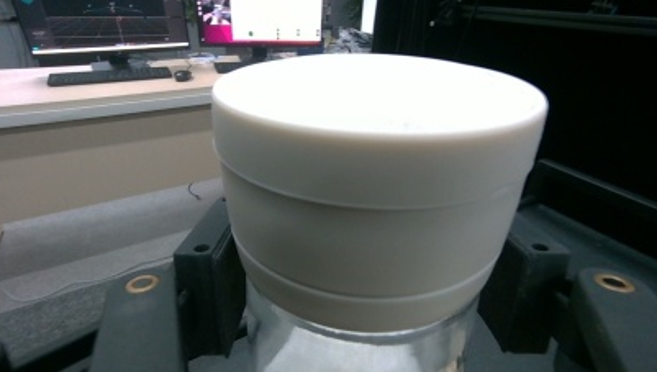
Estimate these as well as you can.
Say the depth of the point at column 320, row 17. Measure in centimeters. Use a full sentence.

The range from the camera to the point at column 320, row 17 is 180.2 centimetres.

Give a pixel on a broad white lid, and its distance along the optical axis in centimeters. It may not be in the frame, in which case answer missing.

column 380, row 146, 4.8 centimetres

